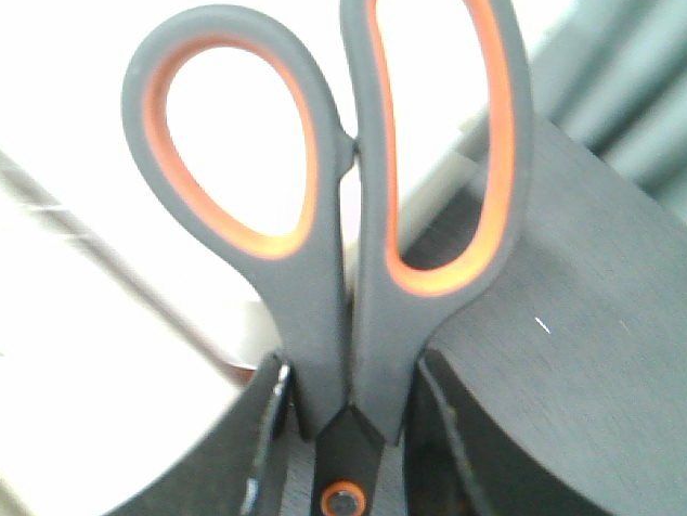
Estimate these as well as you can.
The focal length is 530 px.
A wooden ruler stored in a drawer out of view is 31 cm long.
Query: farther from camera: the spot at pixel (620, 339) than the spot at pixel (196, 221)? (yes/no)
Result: Yes.
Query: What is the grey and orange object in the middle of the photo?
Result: It is a pair of scissors.
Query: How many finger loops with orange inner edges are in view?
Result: Two
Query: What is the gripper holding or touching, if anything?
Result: A pair of scissors
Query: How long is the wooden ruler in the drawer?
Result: The wooden ruler is 31 cm long.
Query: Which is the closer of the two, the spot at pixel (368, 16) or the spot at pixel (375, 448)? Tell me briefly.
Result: The spot at pixel (368, 16), I think.
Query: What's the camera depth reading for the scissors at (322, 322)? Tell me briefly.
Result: Close to 0.102m.
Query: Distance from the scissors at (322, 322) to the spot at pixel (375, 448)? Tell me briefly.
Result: 0.031m
